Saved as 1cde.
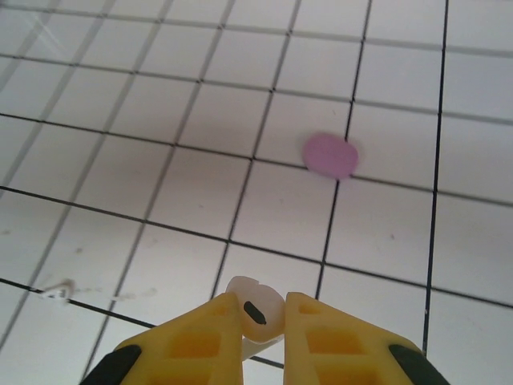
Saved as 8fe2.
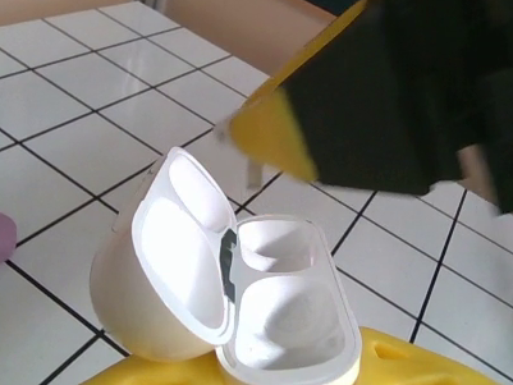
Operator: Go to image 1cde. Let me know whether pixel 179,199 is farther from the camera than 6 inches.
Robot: yes
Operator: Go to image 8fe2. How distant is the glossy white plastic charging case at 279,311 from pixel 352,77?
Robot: 3.2 inches
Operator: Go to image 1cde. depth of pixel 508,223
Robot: 12.1 inches
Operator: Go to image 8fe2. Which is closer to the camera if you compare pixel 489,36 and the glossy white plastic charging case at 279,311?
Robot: the glossy white plastic charging case at 279,311
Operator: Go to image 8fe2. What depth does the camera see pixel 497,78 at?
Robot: 4.6 inches
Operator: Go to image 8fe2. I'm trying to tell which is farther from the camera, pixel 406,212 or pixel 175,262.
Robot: pixel 406,212
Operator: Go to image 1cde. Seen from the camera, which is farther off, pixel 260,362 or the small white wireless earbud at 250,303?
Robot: pixel 260,362
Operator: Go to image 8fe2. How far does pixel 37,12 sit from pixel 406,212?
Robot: 22.0 inches
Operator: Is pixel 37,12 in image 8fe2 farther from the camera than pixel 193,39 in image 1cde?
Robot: yes
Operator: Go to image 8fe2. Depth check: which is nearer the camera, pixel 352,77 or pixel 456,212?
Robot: pixel 352,77
